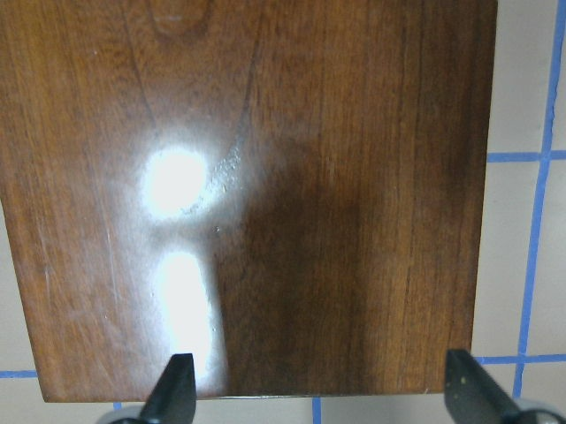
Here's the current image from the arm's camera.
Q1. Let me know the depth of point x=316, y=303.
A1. 23.5 centimeters.

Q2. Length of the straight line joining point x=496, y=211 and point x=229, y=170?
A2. 34.0 centimeters.

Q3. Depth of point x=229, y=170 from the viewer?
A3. 21.5 centimeters.

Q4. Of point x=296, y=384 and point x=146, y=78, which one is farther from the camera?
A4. Point x=296, y=384.

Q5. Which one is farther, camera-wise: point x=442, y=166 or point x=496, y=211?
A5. Point x=496, y=211.

